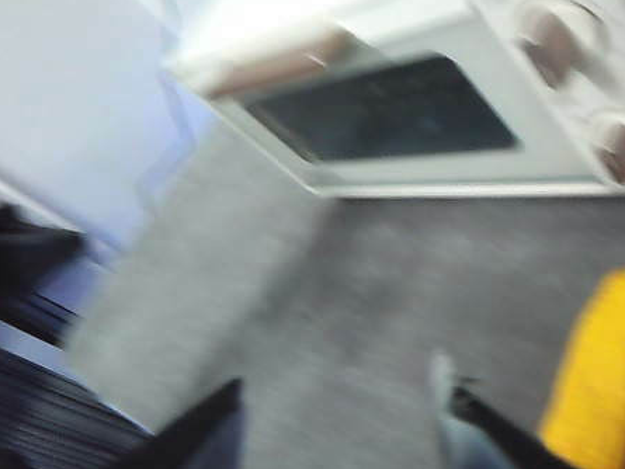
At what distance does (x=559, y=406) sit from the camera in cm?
30.8

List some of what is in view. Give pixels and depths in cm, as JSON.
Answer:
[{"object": "corn", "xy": [617, 372], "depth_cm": 30.1}, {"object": "oven", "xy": [448, 91], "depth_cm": 34.7}]

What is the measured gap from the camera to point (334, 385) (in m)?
0.474

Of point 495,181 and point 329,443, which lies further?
point 329,443

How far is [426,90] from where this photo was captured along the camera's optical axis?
1.166ft

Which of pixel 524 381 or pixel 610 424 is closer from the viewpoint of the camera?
pixel 610 424

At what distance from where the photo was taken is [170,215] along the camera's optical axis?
0.899 meters

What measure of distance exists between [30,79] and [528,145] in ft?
4.166

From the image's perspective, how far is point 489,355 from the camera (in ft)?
1.286

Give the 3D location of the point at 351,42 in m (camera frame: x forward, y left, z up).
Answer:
(0.345, -0.021, 0.102)

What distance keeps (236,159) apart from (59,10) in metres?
0.742

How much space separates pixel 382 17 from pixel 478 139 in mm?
101

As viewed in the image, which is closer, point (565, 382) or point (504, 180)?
point (565, 382)

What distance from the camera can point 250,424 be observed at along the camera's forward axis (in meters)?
0.518

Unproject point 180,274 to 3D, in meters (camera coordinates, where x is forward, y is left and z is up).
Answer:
(0.772, 0.159, -0.049)

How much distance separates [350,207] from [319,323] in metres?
0.125

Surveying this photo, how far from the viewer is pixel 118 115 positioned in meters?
1.446

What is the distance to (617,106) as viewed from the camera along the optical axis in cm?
29.2
